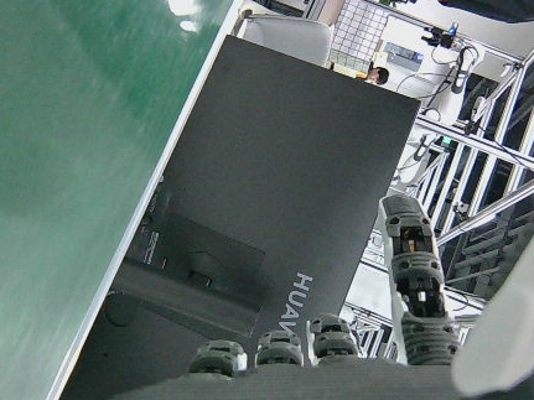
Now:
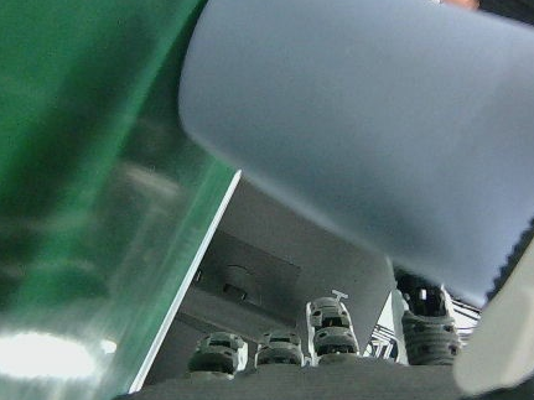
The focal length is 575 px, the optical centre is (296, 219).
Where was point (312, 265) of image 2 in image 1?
[277, 249]
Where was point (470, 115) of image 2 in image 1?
moved
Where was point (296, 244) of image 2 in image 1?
[260, 228]
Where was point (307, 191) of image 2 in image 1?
moved
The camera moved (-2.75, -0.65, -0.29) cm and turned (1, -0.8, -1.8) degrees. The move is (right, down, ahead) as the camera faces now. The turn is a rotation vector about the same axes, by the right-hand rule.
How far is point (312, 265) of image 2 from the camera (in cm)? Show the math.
Same point in image 1: (277, 249)
Lens distortion: small
Without the rotation = (277, 249) rotated by (-1, 0.8, 1.8) degrees = (284, 259)
Parallax in x = 284 - 312 = -28 px
Pixels from centre = 284 - 296 = -12 px
Depth = (focal length · move right - pixels from centre · move ahead) / parallax = (575 · (-2.75) - (-12) · (-0.29)) / (-28) = (-1581.25 - 3.48) / (-28) = -1584.73 / (-28) = 56.6 cm
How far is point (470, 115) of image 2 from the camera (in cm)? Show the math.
Same point in image 1: it moved, so can't triangulate
Depth by eye ≈ 10.3 cm
